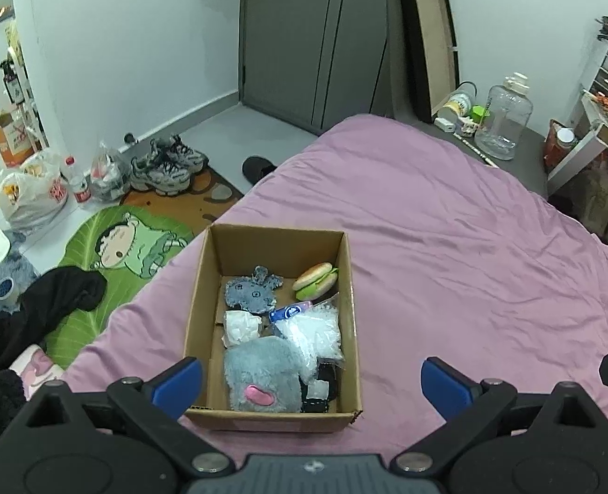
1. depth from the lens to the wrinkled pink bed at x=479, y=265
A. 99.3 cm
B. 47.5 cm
B. 47.5 cm
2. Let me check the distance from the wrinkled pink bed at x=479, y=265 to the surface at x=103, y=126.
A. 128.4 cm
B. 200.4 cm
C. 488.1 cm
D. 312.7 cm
A. 128.4 cm
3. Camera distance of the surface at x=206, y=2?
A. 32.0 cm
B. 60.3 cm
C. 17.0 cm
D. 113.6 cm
D. 113.6 cm
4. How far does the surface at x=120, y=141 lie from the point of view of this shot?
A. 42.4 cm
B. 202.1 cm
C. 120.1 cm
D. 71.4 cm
C. 120.1 cm
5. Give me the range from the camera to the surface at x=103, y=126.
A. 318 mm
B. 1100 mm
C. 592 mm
B. 1100 mm
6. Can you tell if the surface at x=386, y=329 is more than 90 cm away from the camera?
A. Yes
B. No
B. No
